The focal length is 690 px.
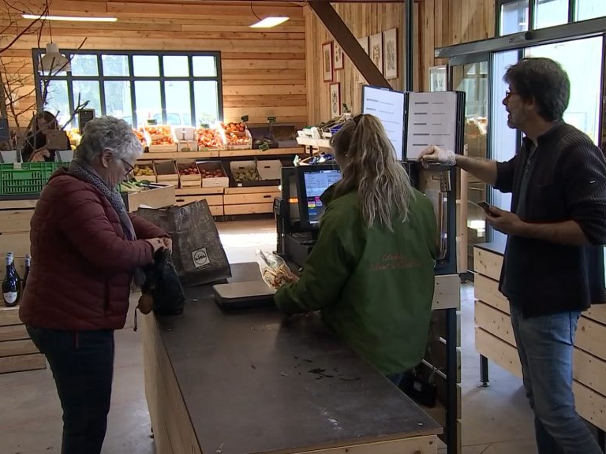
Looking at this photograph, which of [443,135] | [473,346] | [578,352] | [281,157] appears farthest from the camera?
[281,157]

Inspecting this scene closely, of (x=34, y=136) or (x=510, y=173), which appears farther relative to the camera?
(x=34, y=136)

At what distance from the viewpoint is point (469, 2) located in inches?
262

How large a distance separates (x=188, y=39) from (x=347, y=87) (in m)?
3.05

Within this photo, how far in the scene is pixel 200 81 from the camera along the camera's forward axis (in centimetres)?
1169

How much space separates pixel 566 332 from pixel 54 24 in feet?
34.1

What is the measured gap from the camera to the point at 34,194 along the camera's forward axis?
190 inches

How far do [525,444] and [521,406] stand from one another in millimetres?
473

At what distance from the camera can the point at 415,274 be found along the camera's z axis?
2242 mm

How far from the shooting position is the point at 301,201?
330 centimetres

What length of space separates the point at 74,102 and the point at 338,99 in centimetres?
435

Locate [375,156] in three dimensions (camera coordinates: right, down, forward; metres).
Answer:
(0.23, -0.22, 2.18)

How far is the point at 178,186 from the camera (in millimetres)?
10214

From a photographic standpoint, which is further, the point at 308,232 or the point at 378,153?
the point at 308,232

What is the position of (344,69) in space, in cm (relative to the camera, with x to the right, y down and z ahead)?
(62, -234, 1022)

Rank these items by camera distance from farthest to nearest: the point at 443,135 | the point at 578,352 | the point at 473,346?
the point at 473,346, the point at 578,352, the point at 443,135

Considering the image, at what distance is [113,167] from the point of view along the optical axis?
2457mm

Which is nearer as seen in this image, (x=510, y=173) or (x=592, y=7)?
(x=510, y=173)

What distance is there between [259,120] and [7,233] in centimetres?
752

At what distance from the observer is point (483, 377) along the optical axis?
4.06 m

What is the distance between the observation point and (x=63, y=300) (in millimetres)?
2332

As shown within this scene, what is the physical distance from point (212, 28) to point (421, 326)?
1018 cm

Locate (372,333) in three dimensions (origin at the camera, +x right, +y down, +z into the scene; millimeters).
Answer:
(218, 331, 2146)
